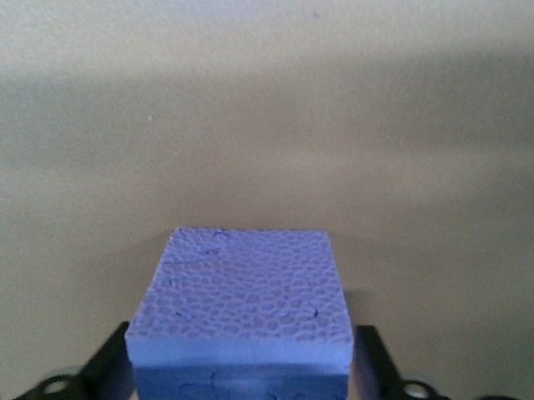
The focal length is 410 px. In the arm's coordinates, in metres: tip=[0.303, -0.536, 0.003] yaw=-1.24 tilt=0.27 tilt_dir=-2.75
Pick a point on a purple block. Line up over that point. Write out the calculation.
Purple block: pixel (239, 335)
Going straight down, the gripper lands at: (249, 332)
Error right in the image ≈ 0.001 m
Error up in the image ≈ 0.045 m
Image right, in the arm's axes = (cos(yaw), sin(yaw)) = (cos(-1.24), sin(-1.24)) = (0.325, -0.946)
Image up, in the arm's axes = (-sin(yaw), cos(yaw)) = (0.946, 0.325)
Move = error right * image right + error up * image up = 0.001 * (0.325, -0.946) + 0.045 * (0.946, 0.325) = (0.043, 0.014) m
New position = tip + move = (0.303, -0.536) + (0.043, 0.014) = (0.346, -0.522) m
Length of the move = sqrt(0.043^2 + 0.014^2) = 0.045 m
Lined up already (within 0.02 m)? 0.045 >= 0.02, so no
